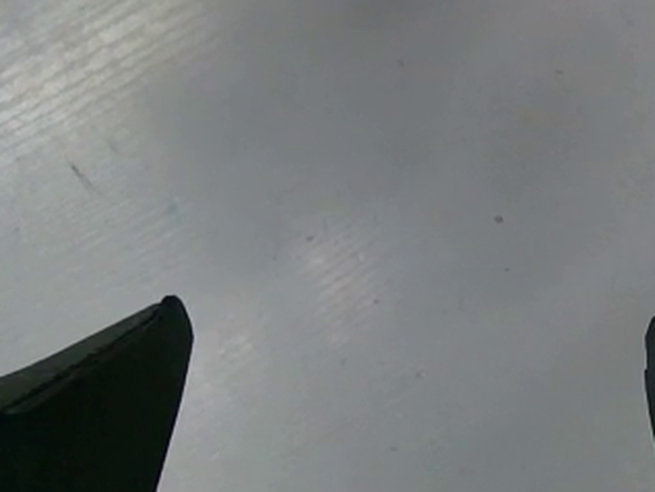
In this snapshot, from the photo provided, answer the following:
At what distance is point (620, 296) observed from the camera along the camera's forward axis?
0.352 m

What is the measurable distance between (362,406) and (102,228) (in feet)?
0.422

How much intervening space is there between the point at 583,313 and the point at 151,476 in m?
0.256

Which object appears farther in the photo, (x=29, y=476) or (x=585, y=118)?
(x=585, y=118)

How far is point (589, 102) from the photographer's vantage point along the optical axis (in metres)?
0.326

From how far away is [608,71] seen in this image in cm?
32.3

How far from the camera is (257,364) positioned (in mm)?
340

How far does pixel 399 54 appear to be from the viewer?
1.025 feet

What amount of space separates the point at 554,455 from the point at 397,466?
7.5 centimetres

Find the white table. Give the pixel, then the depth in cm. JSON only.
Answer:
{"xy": [451, 1], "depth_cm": 30.9}

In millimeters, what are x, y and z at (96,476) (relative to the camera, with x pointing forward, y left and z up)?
(118, 31, -32)

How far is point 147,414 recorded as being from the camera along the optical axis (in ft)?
0.445

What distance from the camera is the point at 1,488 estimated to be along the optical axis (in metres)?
0.095

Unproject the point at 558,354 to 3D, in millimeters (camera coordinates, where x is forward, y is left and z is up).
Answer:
(356, -105, -49)

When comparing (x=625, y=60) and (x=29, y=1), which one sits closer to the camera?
(x=29, y=1)

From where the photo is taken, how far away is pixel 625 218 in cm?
34.2

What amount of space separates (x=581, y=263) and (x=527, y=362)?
0.051 meters
